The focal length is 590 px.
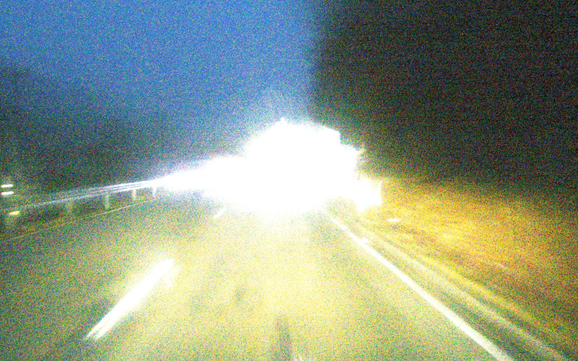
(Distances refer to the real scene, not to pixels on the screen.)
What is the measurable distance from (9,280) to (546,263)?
6926 millimetres

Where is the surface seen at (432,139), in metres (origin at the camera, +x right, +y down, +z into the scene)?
(5.05, -1.40, 20.88)

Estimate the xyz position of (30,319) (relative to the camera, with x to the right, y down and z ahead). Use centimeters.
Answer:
(-254, 131, 585)

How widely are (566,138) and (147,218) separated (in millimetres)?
10583

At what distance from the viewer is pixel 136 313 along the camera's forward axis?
20.7ft

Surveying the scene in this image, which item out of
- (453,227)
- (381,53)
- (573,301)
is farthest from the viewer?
(381,53)

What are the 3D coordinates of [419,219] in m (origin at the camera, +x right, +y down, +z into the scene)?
(2.98, 0.84, 13.61)

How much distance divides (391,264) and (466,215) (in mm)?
3437

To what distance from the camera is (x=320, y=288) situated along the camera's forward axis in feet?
24.0

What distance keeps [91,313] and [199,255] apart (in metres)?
3.94

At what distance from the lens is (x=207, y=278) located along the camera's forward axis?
7706 mm

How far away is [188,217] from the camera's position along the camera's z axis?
55.3ft

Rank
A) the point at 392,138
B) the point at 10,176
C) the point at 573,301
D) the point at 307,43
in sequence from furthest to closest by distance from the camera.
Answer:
1. the point at 307,43
2. the point at 392,138
3. the point at 10,176
4. the point at 573,301

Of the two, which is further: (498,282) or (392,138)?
(392,138)

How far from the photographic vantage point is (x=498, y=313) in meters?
6.10

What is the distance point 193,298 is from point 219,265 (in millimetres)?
2055

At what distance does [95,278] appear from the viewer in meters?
7.75

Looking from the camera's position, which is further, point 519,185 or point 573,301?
point 519,185

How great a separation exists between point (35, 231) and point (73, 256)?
391cm

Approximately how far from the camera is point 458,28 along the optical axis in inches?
707

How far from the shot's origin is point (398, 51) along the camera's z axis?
83.4 ft

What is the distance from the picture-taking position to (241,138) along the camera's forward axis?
205 ft

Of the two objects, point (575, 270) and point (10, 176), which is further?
point (10, 176)
